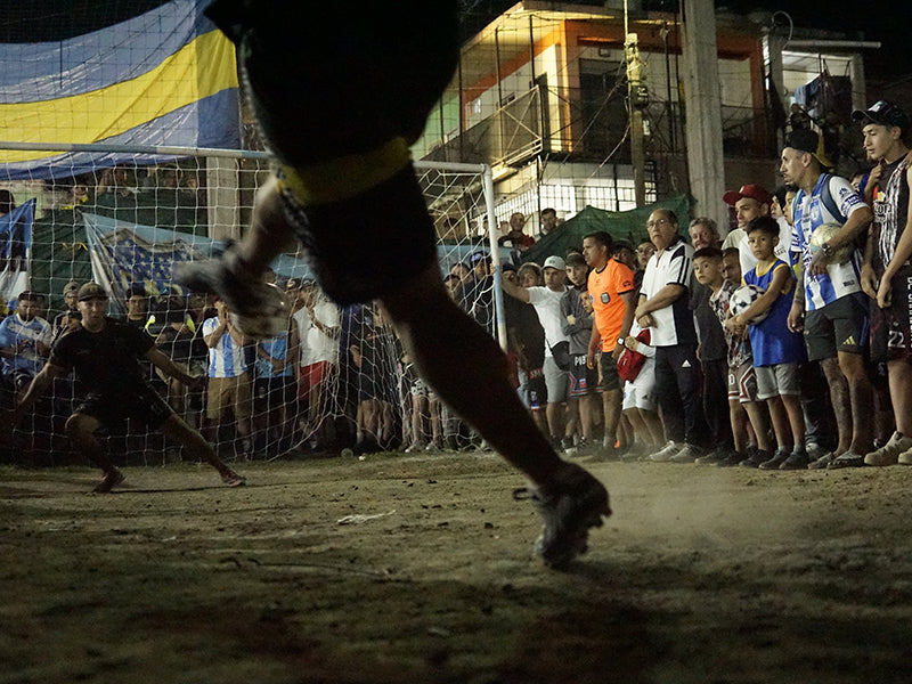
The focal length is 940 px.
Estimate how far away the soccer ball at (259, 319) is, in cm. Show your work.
Opposite edges: (240, 332), (284, 292)
Actual span ≈ 16.7 cm
Span in the image = √((284 − 240)² + (332 − 292)²) = 59 px
Depth = focal length × actual span ÷ span in the image = 940 × 16.7 ÷ 59 = 266.1 cm
